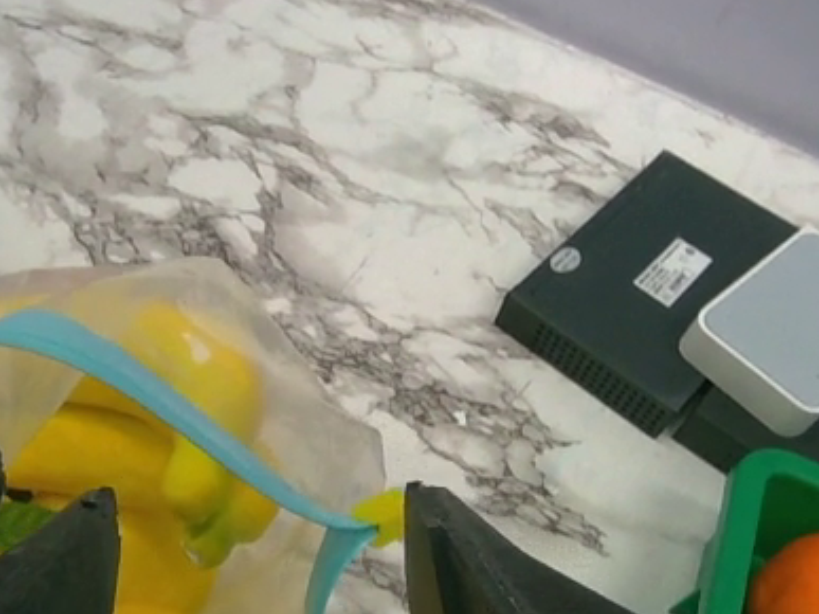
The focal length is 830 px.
**Question:** Of the green tray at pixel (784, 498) and the bag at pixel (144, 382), which is nearer to your fingertips? Tell me briefly.
**Answer:** It's the bag.

